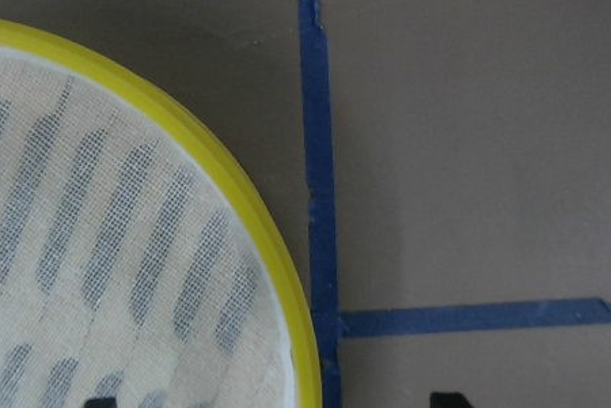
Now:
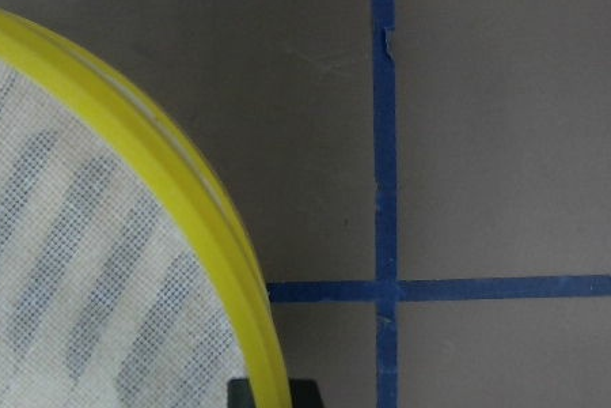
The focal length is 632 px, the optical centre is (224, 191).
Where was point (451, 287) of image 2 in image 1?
[406, 318]
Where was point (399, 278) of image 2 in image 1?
[341, 308]
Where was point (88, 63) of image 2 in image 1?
moved
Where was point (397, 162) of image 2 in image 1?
[333, 163]
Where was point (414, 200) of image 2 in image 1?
[357, 210]
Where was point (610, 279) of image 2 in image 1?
[600, 303]
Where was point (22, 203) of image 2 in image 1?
moved
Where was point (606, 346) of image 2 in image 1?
[598, 386]
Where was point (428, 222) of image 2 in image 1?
[375, 237]
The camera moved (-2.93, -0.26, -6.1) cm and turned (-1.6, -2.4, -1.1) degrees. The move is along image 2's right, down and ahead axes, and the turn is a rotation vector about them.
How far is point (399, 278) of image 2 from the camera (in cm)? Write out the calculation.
In image 1: (341, 308)
Lens distortion: small
Without the rotation = (341, 308) rotated by (1.6, 2.4, 1.1) degrees = (366, 293)
Disparity in x = 366 - 399 = -33 px
Pixels from centre = 366 - 224 = 142 px
Depth = (focal length * move right - pixels from centre * move ahead) / disparity = (632 * (-2.93) - 142 * (-6.1)) / (-33) = (-1851.76 - (-866.2)) / (-33) = -985.56 / (-33) = 29.9 cm
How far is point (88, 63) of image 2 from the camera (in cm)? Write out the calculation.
In image 1: it moved, so can't triangulate
Depth ≈ 13.0 cm
